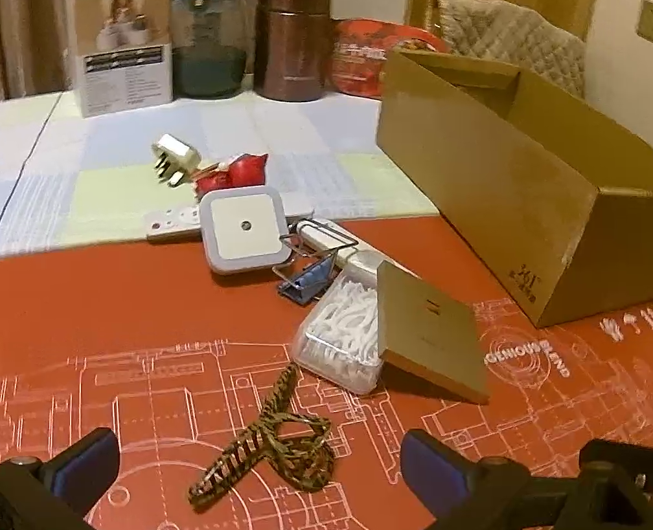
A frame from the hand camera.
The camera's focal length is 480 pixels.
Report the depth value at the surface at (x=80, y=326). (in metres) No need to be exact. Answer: 0.30m.
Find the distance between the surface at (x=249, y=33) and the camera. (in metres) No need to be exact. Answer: 0.67m.
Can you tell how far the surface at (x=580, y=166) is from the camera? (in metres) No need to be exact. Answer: 0.53m.
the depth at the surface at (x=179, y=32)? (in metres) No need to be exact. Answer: 0.60m.
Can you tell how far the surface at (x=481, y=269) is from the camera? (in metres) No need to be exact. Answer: 0.43m.
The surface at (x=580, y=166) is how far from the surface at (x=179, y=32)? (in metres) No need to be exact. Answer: 0.55m.
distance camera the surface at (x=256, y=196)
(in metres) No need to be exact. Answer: 0.37m.
